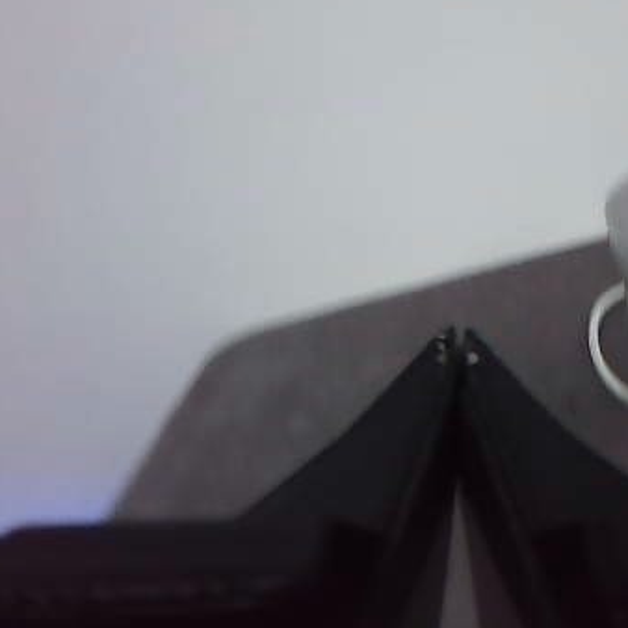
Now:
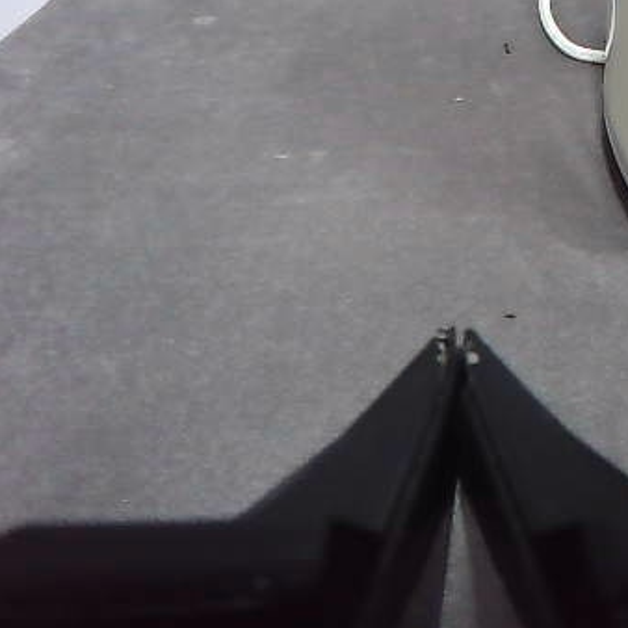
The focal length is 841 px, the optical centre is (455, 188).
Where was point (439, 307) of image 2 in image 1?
out of view
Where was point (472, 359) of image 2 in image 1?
on the gripper
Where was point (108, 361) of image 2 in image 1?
out of view
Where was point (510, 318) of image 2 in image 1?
out of view
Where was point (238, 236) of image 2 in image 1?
out of view
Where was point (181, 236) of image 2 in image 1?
out of view
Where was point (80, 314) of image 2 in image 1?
out of view
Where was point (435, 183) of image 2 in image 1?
hidden
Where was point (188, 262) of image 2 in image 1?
out of view
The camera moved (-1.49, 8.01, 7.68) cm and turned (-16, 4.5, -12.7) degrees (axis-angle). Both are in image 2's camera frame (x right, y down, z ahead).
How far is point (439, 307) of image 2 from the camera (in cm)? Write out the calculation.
Same point in image 1: out of view, so can't triangulate
Depth ≈ 32.4 cm
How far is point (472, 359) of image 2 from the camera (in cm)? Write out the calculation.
Same point in image 1: it moves with the camera, so can't triangulate
Depth ≈ 11.9 cm
